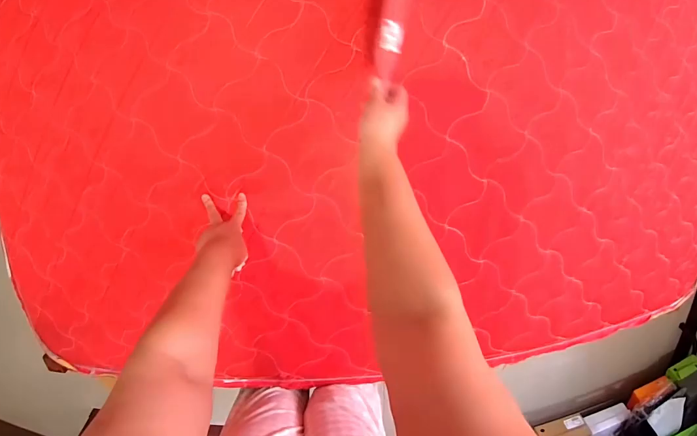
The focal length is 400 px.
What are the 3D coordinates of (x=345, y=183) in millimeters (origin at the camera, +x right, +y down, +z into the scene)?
(-5, -57, 678)

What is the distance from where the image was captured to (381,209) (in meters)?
0.451

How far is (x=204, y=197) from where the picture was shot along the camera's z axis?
674 mm

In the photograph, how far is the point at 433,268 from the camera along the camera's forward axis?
1.333 feet

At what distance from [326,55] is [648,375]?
191.8 cm

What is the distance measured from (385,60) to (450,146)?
0.198 metres

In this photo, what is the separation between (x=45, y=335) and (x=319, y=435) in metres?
0.707

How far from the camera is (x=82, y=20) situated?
540 mm

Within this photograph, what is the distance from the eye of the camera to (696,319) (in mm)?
1309

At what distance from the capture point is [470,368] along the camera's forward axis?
0.991ft

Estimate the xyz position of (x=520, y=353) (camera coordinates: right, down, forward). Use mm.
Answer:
(399, 324, 838)

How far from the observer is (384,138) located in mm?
506

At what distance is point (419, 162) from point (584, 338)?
638 millimetres

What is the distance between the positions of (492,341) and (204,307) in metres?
0.642

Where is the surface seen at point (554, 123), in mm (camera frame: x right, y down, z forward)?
(389, -167, 668)

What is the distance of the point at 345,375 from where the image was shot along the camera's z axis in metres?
0.828

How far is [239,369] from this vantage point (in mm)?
804
